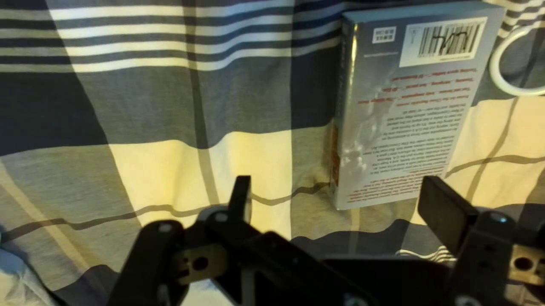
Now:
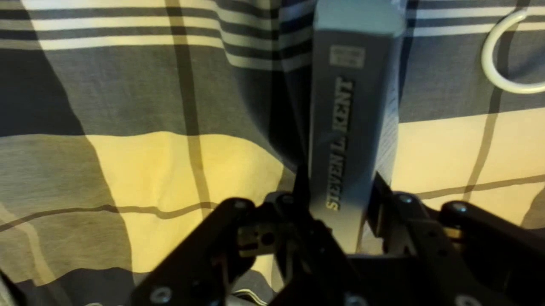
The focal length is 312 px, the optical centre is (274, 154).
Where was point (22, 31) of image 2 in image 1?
[56, 57]
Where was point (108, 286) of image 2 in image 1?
hidden
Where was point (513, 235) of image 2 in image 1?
on the gripper
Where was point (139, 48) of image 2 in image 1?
[162, 68]
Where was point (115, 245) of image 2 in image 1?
hidden
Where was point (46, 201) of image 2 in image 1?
[70, 205]
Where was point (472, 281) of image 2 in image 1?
on the gripper
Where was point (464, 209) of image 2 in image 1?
on the gripper
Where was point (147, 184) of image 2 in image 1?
[165, 186]
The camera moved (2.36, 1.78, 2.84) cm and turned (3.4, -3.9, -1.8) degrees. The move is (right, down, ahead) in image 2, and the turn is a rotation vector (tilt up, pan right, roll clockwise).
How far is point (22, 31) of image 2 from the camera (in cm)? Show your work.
Same point in image 1: (56, 57)
Lens distortion: small
Without the rotation = (56, 57) rotated by (-3.4, 3.9, 1.8) degrees = (92, 75)
Parallax in x = 92 − 22 = 70 px
Pixels from centre = 92 − 274 = -182 px
Depth = (focal length × move right − pixels from centre × move ahead) / parallax = (312 × 2.36 − (-182) × 2.84) / 70 = (736.32 − (-516.88)) / 70 = 1253.2 / 70 = 17.9 cm
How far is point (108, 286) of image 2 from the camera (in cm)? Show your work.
Same point in image 1: hidden, so can't triangulate
Estimated depth ≈ 32.2 cm
